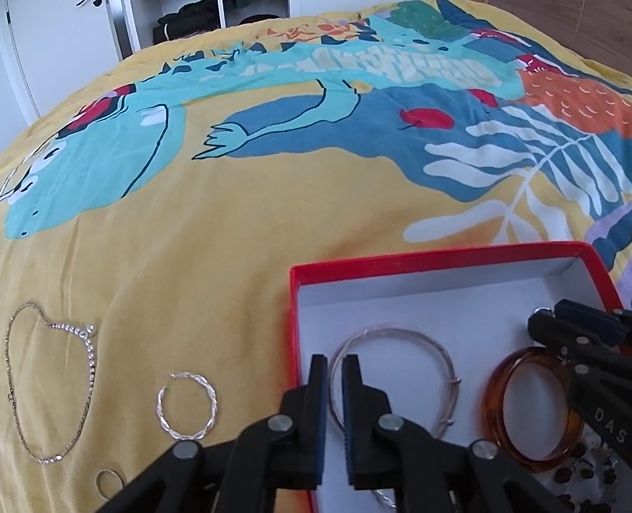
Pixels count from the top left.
* **the spot at pixel (111, 108) vs the yellow bedspread at (238, 226) nearer camera:** The yellow bedspread at (238, 226).
* **distance between the spot at pixel (117, 175) and the yellow bedspread at (238, 226):** 7.4 inches.
* **viewer distance to the spot at pixel (559, 199):** 8.1 inches.
* **nearer the camera, the spot at pixel (222, 287) or the spot at pixel (324, 213):** The spot at pixel (222, 287).
* **more remote of the spot at pixel (192, 303) and the spot at pixel (117, 175):** The spot at pixel (117, 175).
* **estimated depth of the spot at pixel (412, 55):** 18.3 inches.
* **straight-line distance the spot at pixel (559, 199) to the spot at pixel (324, 213):** 8.3 inches.
* **straight-line distance the spot at pixel (192, 303) to the spot at pixel (111, 108):** 19.2 inches.
